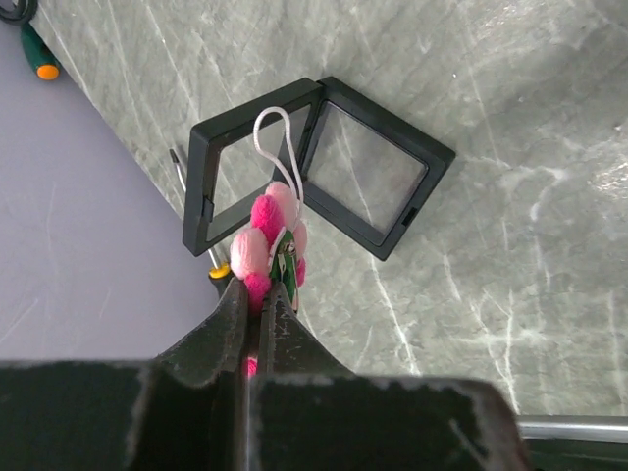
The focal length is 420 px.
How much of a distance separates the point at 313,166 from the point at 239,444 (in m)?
0.185

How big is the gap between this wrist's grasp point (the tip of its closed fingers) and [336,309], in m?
0.147

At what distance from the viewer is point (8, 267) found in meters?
0.292

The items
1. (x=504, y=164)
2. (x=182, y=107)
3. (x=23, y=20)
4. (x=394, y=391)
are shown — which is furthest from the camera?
(x=23, y=20)

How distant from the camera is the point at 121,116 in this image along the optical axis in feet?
1.051

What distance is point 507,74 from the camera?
15.5 centimetres

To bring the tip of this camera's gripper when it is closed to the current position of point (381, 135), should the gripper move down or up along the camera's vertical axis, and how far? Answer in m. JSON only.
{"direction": "up", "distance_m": 0.062}

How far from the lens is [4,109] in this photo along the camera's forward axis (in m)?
0.325

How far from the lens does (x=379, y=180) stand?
0.211 m

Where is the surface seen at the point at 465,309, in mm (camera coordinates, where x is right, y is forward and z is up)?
(77, 223, -38)

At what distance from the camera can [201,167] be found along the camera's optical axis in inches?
6.01

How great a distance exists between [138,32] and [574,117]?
241mm

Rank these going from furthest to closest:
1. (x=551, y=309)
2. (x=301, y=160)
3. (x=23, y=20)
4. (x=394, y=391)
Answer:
(x=23, y=20), (x=301, y=160), (x=551, y=309), (x=394, y=391)

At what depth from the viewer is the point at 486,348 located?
22.8cm

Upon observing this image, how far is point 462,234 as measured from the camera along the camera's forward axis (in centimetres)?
20.0

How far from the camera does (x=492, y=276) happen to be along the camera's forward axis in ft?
0.666

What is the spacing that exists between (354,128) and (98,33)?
206 millimetres

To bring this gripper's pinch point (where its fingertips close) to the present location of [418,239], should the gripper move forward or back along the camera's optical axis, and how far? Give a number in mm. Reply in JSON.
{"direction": "forward", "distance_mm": 69}

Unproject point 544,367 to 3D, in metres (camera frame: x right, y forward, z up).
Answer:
(0.111, 0.213, -0.064)

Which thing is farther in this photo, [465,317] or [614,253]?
[465,317]

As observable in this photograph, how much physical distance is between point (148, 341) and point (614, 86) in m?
0.325

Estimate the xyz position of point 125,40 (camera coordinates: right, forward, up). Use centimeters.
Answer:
(-12.4, 26.8, 12.8)

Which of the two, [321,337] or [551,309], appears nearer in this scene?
[551,309]

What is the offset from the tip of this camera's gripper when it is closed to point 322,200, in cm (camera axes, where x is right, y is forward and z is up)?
(2.2, 8.6, 3.7)

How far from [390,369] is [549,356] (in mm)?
105

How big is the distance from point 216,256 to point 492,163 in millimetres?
218

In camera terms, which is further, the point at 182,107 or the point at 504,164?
the point at 182,107
